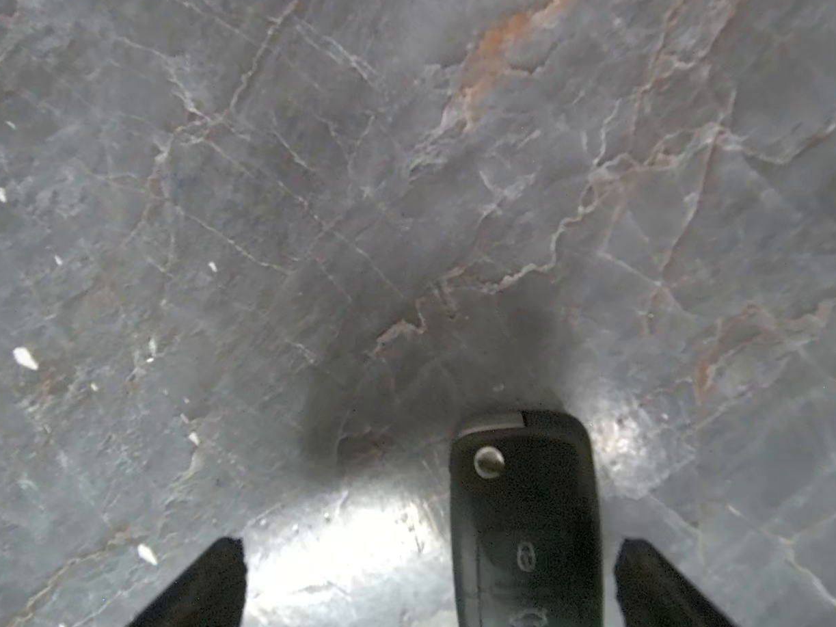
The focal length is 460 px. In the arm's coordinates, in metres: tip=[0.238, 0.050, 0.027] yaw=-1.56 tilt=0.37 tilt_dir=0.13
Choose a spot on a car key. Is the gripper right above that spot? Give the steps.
Car key: at (528, 560)
Spot straight below the gripper: (442, 535)
Offset right in the image ≈ 0.019 m
Offset up in the image ≈ -0.003 m
Image right, in the arm's axes = (cos(yaw), sin(yaw)) = (cos(-1.56), sin(-1.56)) = (0.011, -1.000)
Image up, in the arm's axes = (-sin(yaw), cos(yaw)) = (1.000, 0.011)
Move = offset right × image right + offset up × image up = 0.019 × (0.011, -1.000) + (-0.003) × (1.000, 0.011) = (-0.003, -0.019) m
Target = tip + move = (0.238, 0.050) + (-0.003, -0.019) = (0.235, 0.031) m
Distance to move = √((-0.003)² + (-0.019)²) = 0.019 m
Lined up (within 0.02 m)? 0.019 < 0.02, so yes
